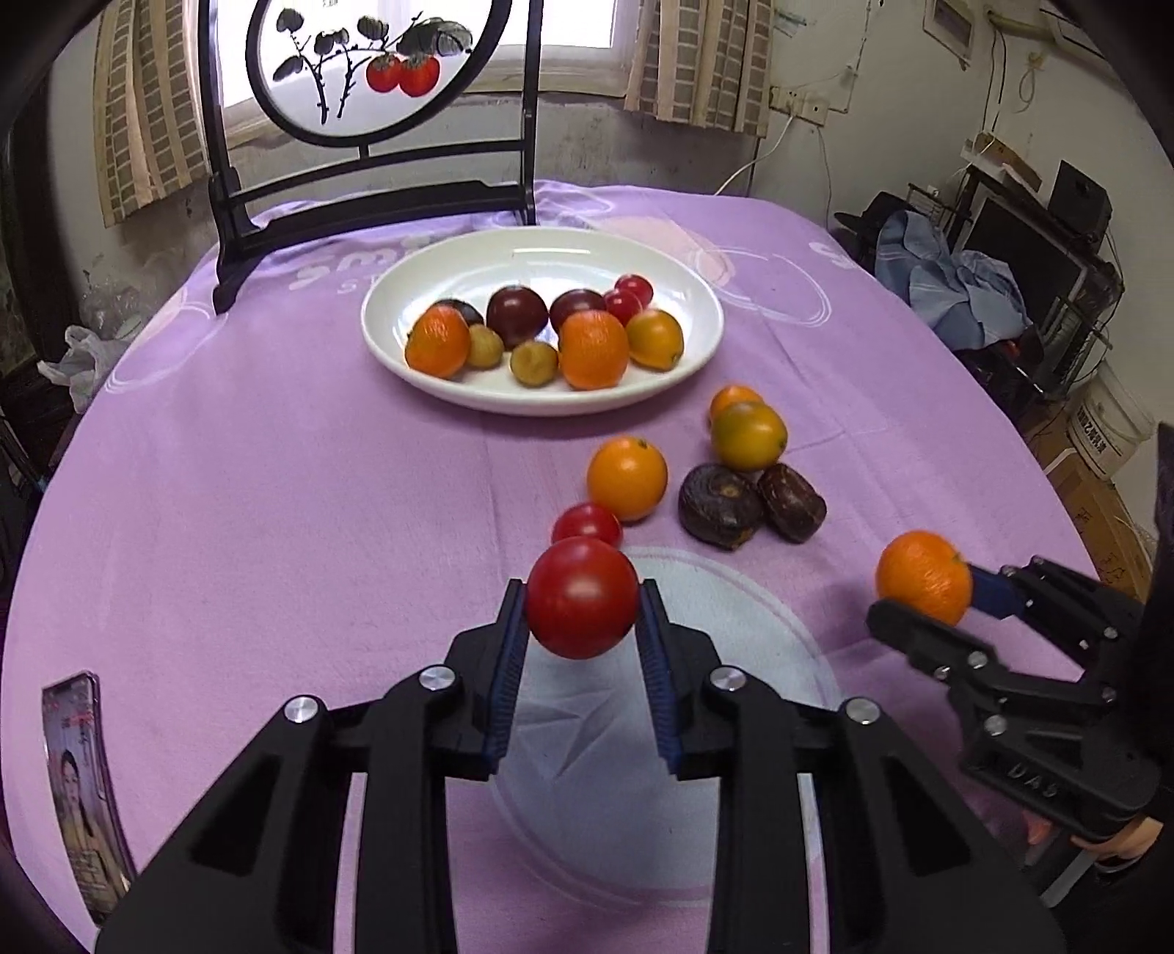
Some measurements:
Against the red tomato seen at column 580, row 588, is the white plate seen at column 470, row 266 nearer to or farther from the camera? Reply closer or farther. Farther
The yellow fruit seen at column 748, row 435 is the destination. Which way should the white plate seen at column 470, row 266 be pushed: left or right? Right
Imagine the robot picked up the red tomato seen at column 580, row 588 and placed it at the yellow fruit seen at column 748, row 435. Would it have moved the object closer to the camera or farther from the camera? Farther
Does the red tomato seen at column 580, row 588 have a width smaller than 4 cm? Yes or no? Yes
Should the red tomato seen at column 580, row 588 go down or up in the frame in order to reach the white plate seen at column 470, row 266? Up
